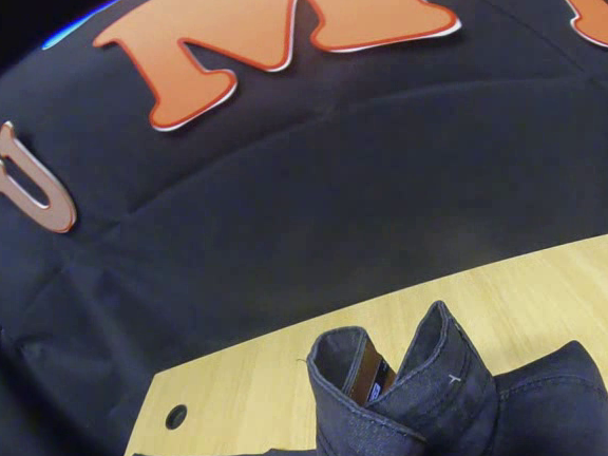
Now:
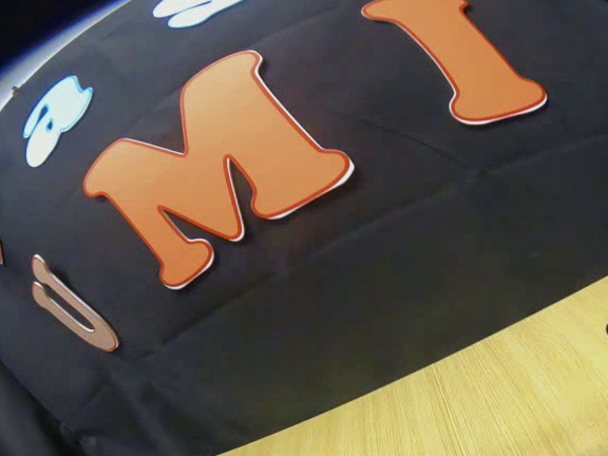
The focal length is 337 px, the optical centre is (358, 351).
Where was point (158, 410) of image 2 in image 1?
[115, 306]
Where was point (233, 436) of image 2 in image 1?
[207, 338]
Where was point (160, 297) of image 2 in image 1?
[144, 147]
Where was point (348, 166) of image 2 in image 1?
[454, 23]
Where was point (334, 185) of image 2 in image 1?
[429, 35]
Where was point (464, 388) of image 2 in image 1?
[527, 301]
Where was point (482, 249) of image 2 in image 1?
[574, 147]
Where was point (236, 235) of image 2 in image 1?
[277, 65]
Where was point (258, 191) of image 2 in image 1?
[326, 24]
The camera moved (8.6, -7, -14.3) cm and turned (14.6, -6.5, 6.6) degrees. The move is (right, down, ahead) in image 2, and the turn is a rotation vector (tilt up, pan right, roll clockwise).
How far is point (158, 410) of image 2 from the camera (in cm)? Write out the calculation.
In image 1: (115, 306)
Lens distortion: too large to triangulate
Estimated depth ≈ 71.3 cm
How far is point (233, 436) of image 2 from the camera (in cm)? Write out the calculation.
In image 1: (207, 338)
Lens distortion: too large to triangulate
Estimated depth ≈ 74.8 cm
